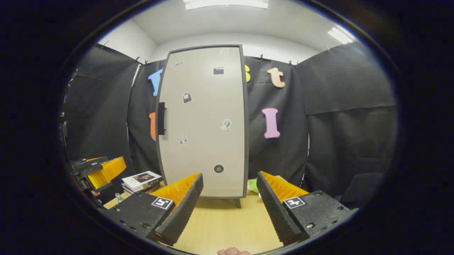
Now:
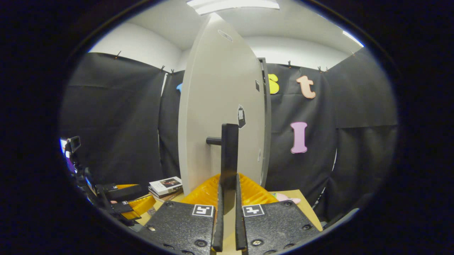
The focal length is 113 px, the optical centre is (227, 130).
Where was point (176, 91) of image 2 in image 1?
[147, 81]
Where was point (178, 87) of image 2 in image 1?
[149, 77]
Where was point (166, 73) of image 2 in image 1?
[139, 64]
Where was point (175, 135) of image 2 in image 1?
[145, 122]
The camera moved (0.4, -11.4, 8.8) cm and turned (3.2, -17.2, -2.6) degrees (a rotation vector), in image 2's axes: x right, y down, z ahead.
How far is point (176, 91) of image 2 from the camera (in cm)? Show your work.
Match in image 1: (147, 81)
Lens distortion: too large to triangulate
Depth ≈ 97.5 cm
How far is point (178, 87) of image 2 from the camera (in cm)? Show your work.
Match in image 1: (149, 77)
Lens distortion: too large to triangulate
Depth ≈ 97.1 cm
